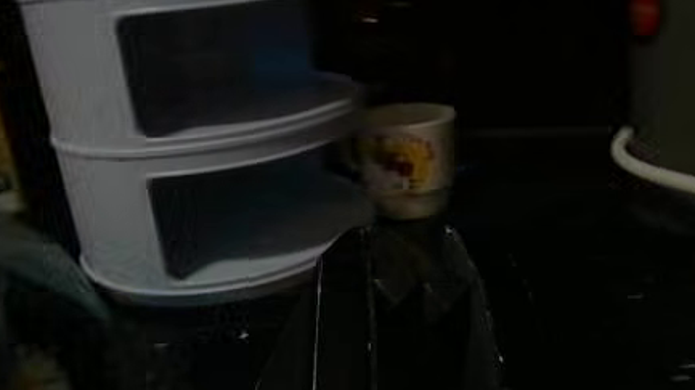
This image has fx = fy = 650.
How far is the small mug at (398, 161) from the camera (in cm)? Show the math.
Physical size ~ 7.8 cm
Endpoints: (358, 161), (453, 161)
Size in pixels = 453 - 358 = 95 px
Distance = focal length * physical size / size in pixels = 650 * 7.8 / 95 = 53.4 cm
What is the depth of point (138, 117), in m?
0.401
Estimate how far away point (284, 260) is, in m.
0.447
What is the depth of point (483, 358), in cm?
7.2
